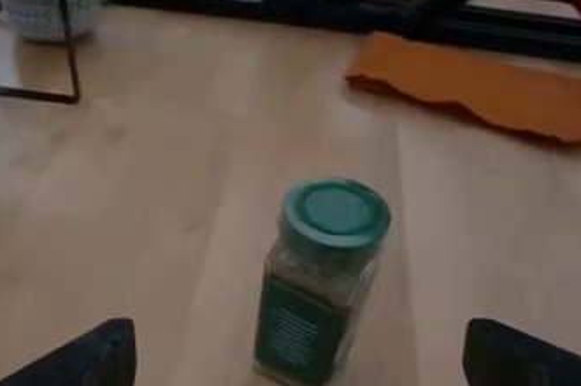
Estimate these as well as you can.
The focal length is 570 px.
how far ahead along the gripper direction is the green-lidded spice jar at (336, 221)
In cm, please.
11.9 cm.
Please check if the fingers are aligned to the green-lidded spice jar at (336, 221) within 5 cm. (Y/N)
Y.
